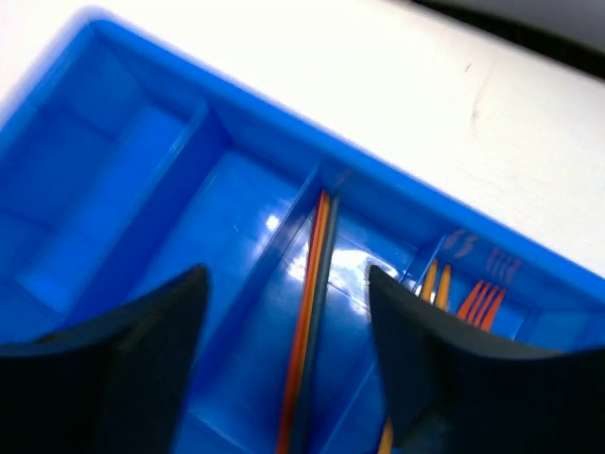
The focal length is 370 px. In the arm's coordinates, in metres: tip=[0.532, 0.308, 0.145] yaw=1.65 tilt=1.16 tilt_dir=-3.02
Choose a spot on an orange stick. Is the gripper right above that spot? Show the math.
Orange stick: at (299, 345)
Where the gripper would land: (306, 298)
Error right in the picture ≈ -0.004 m
Error up in the picture ≈ -0.031 m
Picture right, in the arm's axes = (cos(yaw), sin(yaw)) = (cos(1.65), sin(1.65)) = (-0.079, 0.997)
Picture up, in the arm's axes = (-sin(yaw), cos(yaw)) = (-0.997, -0.079)
Move = error right · picture right + error up · picture up = -0.004 · (-0.079, 0.997) + (-0.031) · (-0.997, -0.079) = (0.031, -0.002) m
Goal = tip + move = (0.532, 0.308) + (0.031, -0.002) = (0.563, 0.306) m
Distance to move = √(0.031² + (-0.002)²) = 0.031 m
Lined up (within 0.02 m)? 0.031 ≥ 0.02, so no
